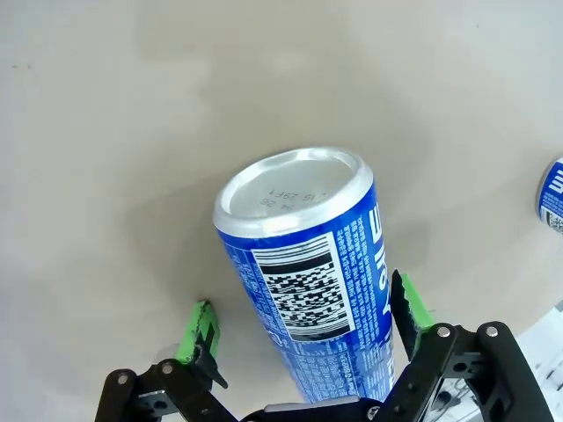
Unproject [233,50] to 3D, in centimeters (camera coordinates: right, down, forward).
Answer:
(-1.7, -5.7, 9.9)

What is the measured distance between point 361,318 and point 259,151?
0.227 feet

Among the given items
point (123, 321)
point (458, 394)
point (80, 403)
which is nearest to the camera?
point (123, 321)

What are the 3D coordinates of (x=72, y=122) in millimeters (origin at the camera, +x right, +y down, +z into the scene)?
(-76, -34, 95)

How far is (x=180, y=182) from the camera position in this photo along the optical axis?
11.5cm

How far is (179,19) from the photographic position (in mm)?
90

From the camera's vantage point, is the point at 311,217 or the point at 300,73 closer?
the point at 311,217

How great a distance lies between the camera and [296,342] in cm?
10.1

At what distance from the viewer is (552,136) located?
15.0cm

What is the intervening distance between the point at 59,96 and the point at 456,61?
16.3cm

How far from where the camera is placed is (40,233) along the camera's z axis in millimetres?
108

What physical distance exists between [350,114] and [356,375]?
102mm

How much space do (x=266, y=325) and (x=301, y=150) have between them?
0.063 metres

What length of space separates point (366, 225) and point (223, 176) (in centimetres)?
5.8

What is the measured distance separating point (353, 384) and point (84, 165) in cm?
13.5

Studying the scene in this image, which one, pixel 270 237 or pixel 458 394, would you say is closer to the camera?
pixel 270 237

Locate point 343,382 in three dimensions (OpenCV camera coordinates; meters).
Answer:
(0.024, 0.065, 0.112)

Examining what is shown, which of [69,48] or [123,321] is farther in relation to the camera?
[123,321]

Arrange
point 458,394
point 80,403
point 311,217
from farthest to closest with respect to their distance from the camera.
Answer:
point 458,394
point 80,403
point 311,217

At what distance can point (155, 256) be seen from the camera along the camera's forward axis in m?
0.126

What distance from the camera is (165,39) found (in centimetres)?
9.2

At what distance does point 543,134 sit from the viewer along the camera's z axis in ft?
0.482

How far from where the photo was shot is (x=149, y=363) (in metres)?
0.152
